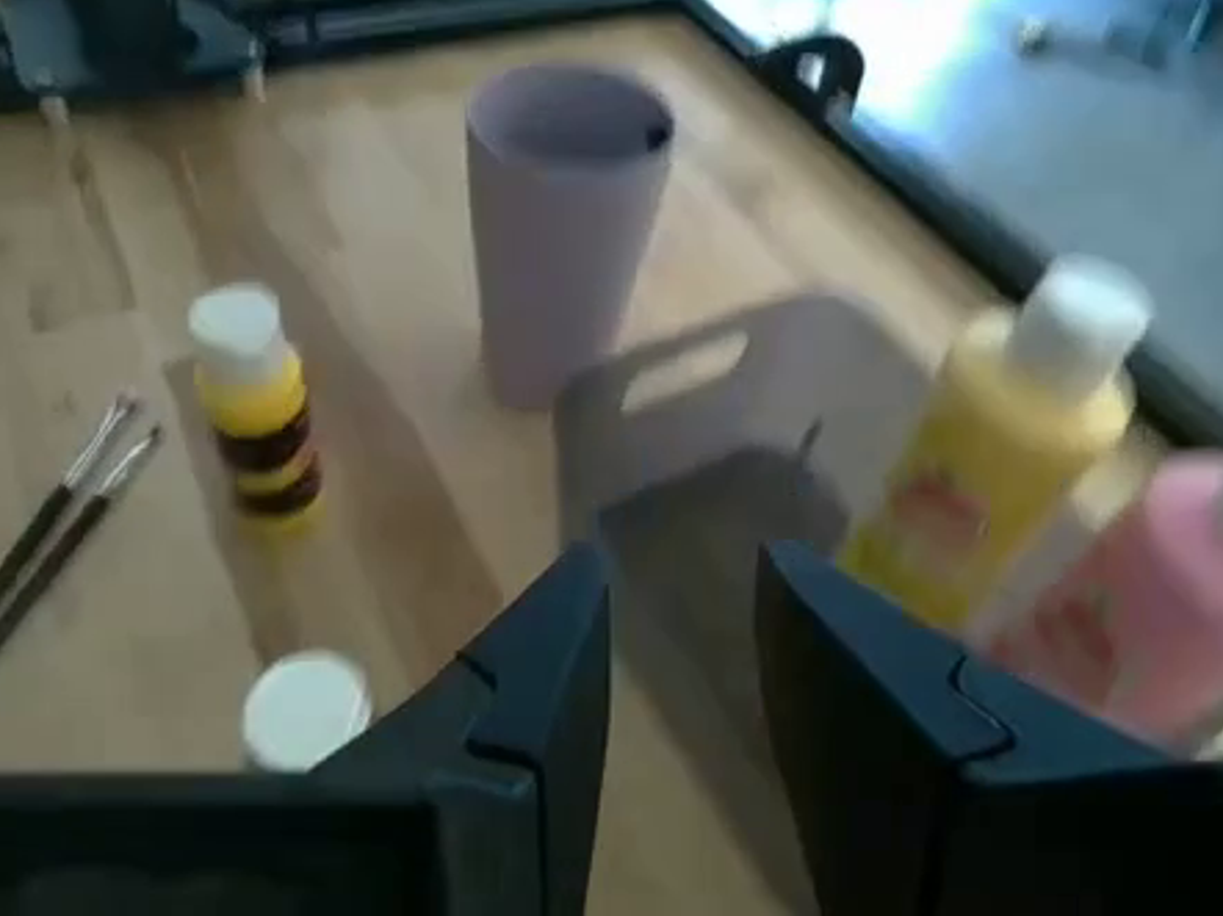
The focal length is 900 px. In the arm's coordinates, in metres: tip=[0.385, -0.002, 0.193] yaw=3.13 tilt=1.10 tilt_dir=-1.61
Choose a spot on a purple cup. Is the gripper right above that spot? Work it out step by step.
Purple cup: pixel (571, 125)
Where the gripper would land: below the image
Offset right in the image ~ -0.023 m
Offset up in the image ~ 0.264 m
Image right, in the arm's axes = (cos(yaw), sin(yaw)) = (cos(3.13), sin(3.13)) = (-1.000, 0.012)
Image up, in the arm's axes = (-sin(yaw), cos(yaw)) = (-0.012, -1.000)
Move = offset right * image right + offset up * image up = -0.023 * (-1.000, 0.012) + 0.264 * (-0.012, -1.000) = (0.020, -0.264) m
Goal = tip + move = (0.385, -0.002) + (0.020, -0.264) = (0.405, -0.266) m
Length of the move = sqrt(0.020**2 + (-0.264)**2) = 0.265 m
Lined up (within 0.02 m)? 0.265 >= 0.02, so no
